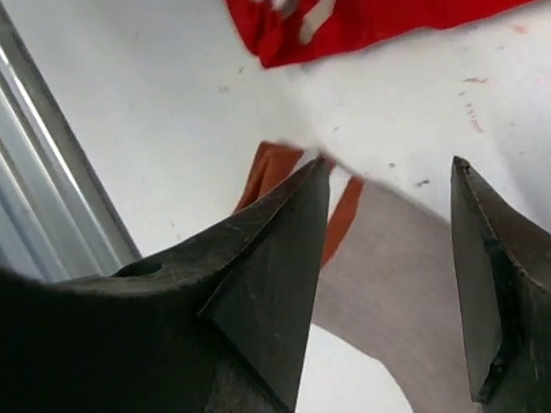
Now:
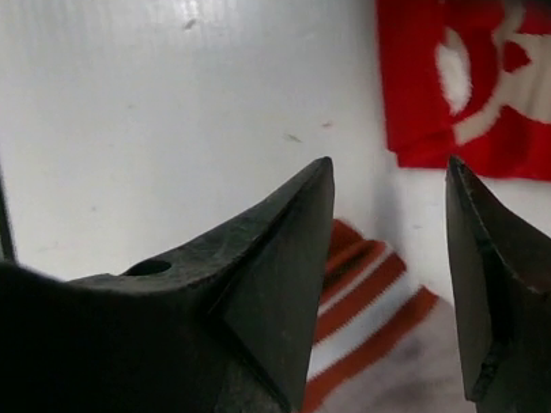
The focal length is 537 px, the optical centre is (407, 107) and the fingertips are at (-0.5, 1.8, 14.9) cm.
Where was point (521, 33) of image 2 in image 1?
out of view
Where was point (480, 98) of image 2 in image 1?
out of view
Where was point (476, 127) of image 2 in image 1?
[323, 11]
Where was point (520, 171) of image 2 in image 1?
[366, 36]
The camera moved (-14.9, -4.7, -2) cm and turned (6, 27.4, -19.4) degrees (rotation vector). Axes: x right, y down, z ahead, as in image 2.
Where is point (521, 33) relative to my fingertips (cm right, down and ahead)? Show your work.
Same point in image 1: out of view, so can't triangulate
Depth ≈ 20.3 cm
Right of the camera = (x - centre x) * depth / focal length = (521 - 407) * 20.3 / 537 = 4.3 cm
Down from the camera = (y - centre y) * depth / focal length = (33 - 107) * 20.3 / 537 = -2.8 cm
Offset = (right, down, depth) - fingertips = (4.3, -2.8, 20.3) - (-0.5, 1.8, 14.9) = (4.8, -4.6, 5.4) cm
Is that point where the fingertips would close? no
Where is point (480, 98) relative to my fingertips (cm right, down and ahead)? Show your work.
Same point in image 1: out of view, so can't triangulate
Depth ≈ 20.7 cm
Right of the camera = (x - centre x) * depth / focal length = (480 - 407) * 20.7 / 537 = 2.8 cm
Down from the camera = (y - centre y) * depth / focal length = (98 - 107) * 20.7 / 537 = -0.3 cm
Offset = (right, down, depth) - fingertips = (2.8, -0.3, 20.7) - (-0.5, 1.8, 14.9) = (3.3, -2.1, 5.8) cm
Is that point where the fingertips would close? no
